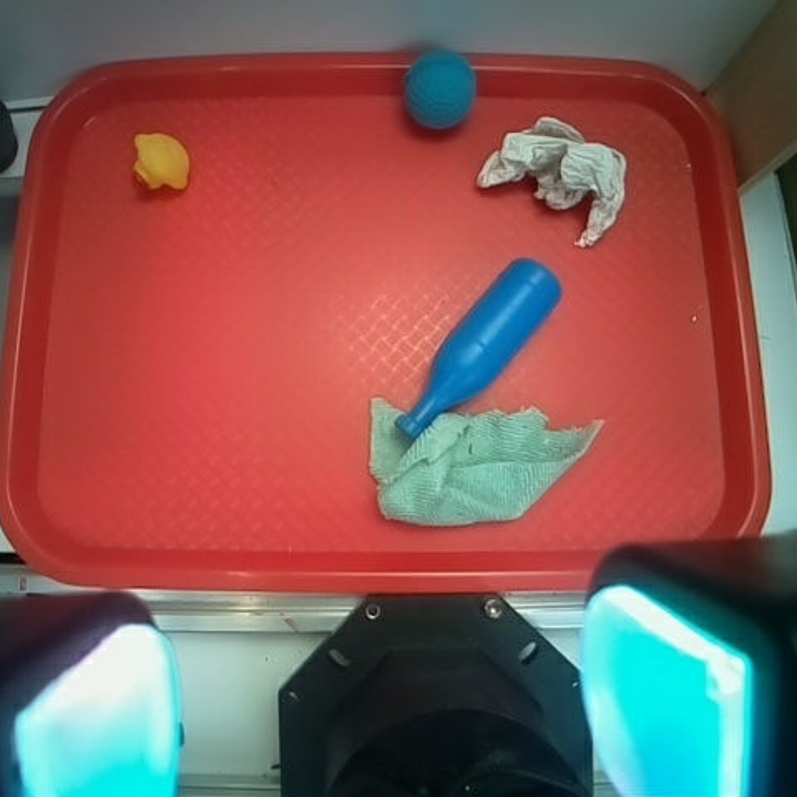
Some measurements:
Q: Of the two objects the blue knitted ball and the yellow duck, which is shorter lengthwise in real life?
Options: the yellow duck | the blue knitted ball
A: the yellow duck
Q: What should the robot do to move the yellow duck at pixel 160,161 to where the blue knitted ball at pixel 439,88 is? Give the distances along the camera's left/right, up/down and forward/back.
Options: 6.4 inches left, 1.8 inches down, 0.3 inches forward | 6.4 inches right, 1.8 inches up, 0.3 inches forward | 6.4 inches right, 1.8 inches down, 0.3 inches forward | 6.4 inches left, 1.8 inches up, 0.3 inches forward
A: 6.4 inches right, 1.8 inches up, 0.3 inches forward
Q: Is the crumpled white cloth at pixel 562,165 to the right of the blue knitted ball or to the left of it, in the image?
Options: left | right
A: right
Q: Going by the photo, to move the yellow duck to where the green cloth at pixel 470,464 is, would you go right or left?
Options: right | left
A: right
